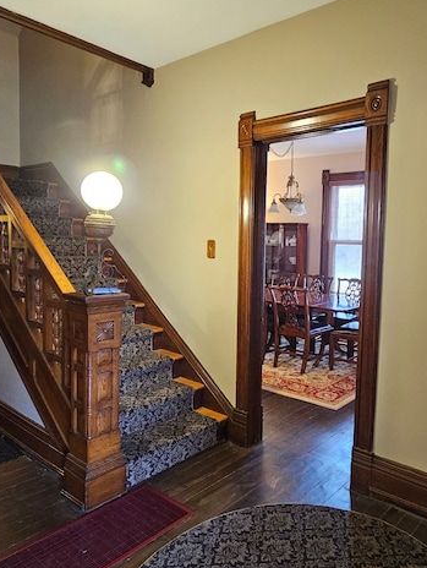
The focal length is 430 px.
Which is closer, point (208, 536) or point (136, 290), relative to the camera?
point (208, 536)

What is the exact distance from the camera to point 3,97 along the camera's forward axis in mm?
5336

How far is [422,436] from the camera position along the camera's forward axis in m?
2.23

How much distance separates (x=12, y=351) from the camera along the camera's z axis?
3266 mm

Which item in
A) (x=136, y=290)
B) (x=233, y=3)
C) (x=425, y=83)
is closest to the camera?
(x=425, y=83)

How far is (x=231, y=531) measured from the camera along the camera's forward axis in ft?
7.30

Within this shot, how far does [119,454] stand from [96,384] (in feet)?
1.59

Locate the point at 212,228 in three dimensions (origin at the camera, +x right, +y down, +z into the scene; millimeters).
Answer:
(18, -432, 3340)

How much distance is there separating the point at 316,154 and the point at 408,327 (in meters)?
5.14

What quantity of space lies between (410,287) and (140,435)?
2065 millimetres

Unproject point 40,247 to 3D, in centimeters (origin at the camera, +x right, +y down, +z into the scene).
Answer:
(-103, -23, 284)

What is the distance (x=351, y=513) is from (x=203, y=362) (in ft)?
5.20

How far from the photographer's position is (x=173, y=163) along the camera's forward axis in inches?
143

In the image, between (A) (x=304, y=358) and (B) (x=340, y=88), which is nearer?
(B) (x=340, y=88)

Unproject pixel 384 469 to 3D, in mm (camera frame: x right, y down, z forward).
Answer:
(1011, 1083, 2386)

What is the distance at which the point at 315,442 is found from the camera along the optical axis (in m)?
3.18

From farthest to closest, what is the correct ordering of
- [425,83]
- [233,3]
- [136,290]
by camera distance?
[136,290] → [233,3] → [425,83]

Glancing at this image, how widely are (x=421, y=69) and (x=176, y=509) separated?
274 centimetres

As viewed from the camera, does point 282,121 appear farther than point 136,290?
No

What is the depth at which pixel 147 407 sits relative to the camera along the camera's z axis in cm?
315

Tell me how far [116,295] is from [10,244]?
108cm

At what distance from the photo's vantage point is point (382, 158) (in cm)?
228

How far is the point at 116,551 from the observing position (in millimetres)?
2160
